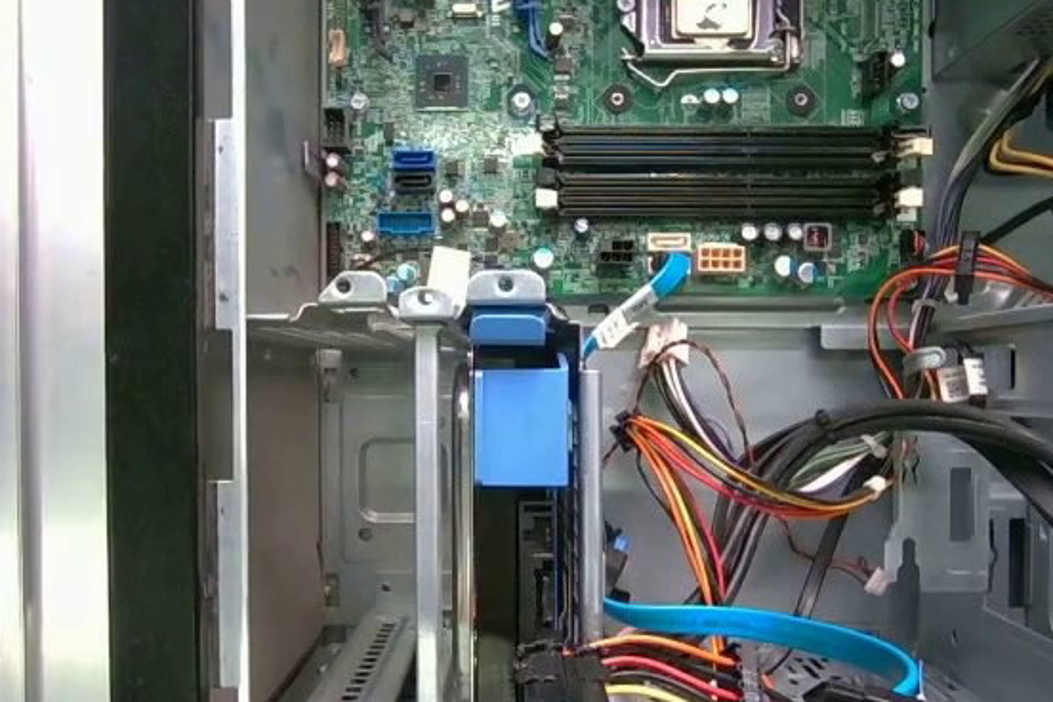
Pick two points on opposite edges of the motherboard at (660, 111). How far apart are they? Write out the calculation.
Physical span ~ 24.6 cm
Edge pixels: (325, 111), (922, 111)
Span in pixels = 922 - 325 = 597 px
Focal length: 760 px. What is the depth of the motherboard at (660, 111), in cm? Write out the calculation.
Distance from the camera = focal length * physical span / span in pixels = 760 * 24.6 / 597 = 31.3 cm
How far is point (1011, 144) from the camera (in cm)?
31.9
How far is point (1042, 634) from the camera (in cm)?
25.2
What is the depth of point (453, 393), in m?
0.179
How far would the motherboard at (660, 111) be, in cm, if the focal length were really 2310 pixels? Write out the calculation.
Distance from the camera = focal length * physical span / span in pixels = 2310 * 24.6 / 597 = 95.2 cm
